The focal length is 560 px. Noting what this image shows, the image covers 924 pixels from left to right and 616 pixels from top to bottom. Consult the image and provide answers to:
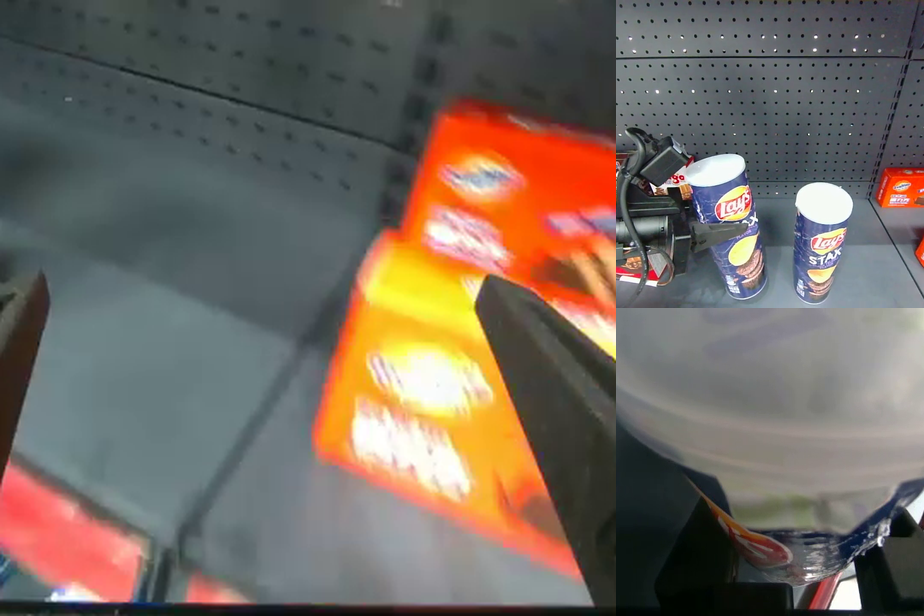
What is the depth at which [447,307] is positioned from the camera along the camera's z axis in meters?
0.215

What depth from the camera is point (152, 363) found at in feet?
0.991

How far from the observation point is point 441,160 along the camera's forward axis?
1.210ft

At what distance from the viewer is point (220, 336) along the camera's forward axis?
0.328 m

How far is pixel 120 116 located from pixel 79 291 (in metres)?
0.212

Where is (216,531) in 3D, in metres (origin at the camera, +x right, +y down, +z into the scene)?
(-0.039, 0.096, 0.239)

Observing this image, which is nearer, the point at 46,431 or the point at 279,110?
the point at 46,431

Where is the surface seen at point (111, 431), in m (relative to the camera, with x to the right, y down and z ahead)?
(-0.095, 0.060, 0.263)

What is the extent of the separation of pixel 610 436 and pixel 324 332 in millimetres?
262

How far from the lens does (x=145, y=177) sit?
1.455ft

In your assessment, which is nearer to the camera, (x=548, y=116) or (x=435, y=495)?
(x=435, y=495)

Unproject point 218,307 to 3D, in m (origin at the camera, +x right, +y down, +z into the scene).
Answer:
(-0.056, -0.001, 0.346)

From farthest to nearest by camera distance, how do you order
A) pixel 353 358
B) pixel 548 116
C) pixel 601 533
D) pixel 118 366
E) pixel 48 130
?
1. pixel 48 130
2. pixel 548 116
3. pixel 118 366
4. pixel 353 358
5. pixel 601 533

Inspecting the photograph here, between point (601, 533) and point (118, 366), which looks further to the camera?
point (118, 366)

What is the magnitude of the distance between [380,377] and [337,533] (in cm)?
7.3

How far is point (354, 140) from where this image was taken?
16.66 inches

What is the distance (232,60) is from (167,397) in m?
0.266

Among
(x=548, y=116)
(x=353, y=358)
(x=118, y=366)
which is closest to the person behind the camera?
(x=353, y=358)

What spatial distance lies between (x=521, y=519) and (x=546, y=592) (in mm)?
29

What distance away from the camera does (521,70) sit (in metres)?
0.363

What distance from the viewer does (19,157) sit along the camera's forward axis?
43.7 cm

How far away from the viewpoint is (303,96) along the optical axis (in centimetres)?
41.6

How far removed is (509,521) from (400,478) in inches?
1.90
